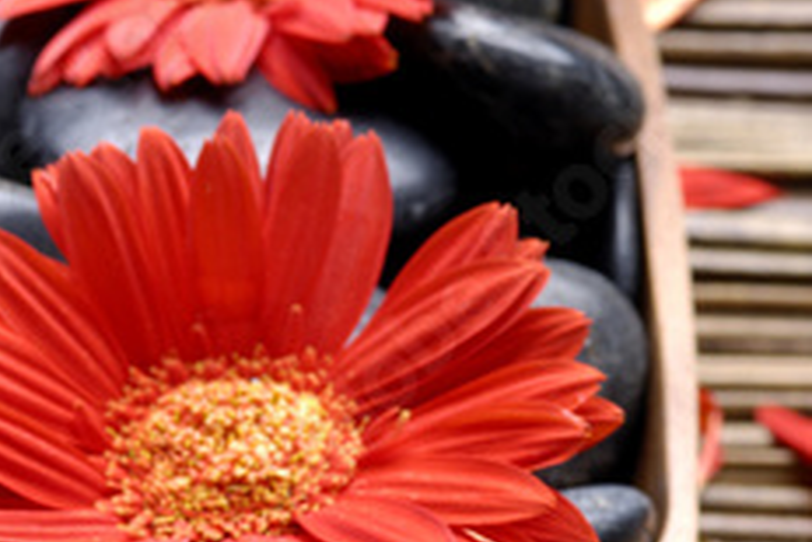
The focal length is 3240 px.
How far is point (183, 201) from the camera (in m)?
0.390
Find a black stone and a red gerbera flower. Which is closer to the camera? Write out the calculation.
Black stone: pixel (264, 124), depth ~ 43.0 cm
Red gerbera flower: pixel (239, 424), depth ~ 38.6 cm
Comparison: 38.6 < 43.0
Closer to the camera: red gerbera flower
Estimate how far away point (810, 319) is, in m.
0.527
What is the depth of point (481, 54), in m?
0.431
